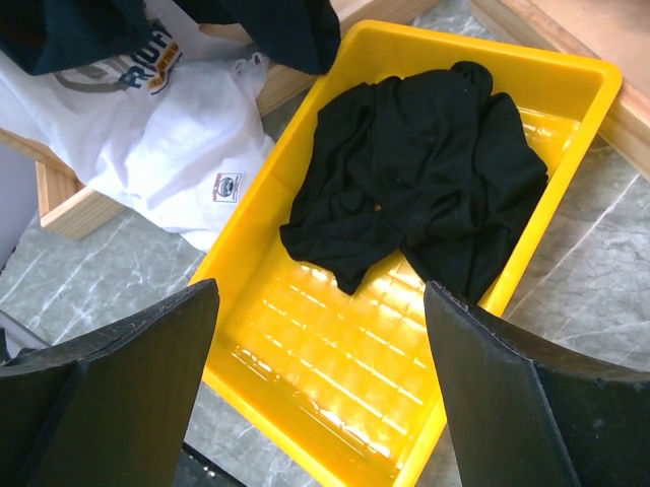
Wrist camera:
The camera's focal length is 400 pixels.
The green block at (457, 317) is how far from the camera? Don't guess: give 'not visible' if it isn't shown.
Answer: not visible
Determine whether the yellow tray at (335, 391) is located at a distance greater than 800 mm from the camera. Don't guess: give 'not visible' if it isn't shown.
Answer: no
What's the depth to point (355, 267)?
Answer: 357 mm
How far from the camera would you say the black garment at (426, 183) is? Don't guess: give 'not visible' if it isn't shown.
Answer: 340 mm
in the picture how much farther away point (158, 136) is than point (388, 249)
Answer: 101 mm
